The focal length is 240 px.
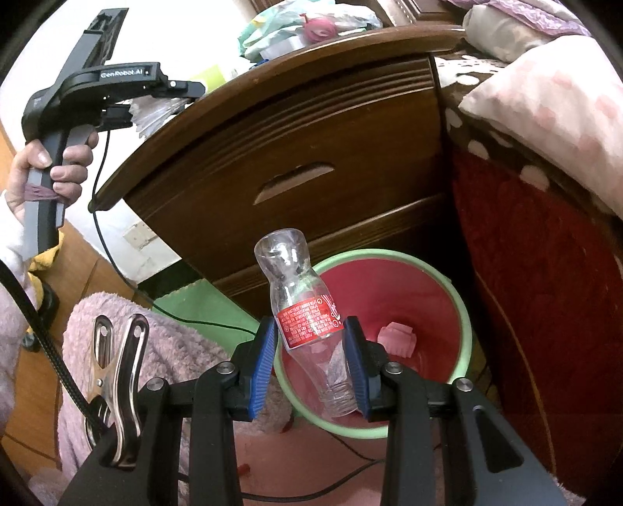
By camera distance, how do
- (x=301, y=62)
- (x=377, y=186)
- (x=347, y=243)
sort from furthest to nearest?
1. (x=347, y=243)
2. (x=377, y=186)
3. (x=301, y=62)

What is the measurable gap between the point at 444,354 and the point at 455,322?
79mm

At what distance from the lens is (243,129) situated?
19.7 centimetres

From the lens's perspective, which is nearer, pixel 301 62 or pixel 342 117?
pixel 301 62

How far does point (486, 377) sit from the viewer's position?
32.1 centimetres

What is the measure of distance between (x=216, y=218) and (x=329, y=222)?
145mm

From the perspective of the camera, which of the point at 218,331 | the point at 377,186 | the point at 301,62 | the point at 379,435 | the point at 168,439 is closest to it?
the point at 168,439

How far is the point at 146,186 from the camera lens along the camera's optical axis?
0.211 m

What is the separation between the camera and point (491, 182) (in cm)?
19.3

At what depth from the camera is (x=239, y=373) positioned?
7.6cm

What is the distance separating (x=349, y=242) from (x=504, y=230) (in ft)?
0.697

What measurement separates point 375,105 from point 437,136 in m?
0.093

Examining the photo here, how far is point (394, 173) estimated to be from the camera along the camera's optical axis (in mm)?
266

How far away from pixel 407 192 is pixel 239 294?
310 mm

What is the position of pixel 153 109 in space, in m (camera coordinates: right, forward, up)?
(-0.169, 0.175, 0.163)

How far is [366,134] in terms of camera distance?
0.222 meters

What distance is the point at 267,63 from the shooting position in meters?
0.134

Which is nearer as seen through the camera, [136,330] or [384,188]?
[136,330]

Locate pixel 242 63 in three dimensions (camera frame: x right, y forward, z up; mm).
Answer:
(-160, 392, 454)

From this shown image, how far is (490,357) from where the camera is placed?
316mm

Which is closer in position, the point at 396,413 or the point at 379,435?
the point at 396,413

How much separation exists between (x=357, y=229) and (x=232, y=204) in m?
0.170

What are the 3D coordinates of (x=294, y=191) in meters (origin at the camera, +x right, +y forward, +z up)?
(-0.020, 0.266, 0.080)
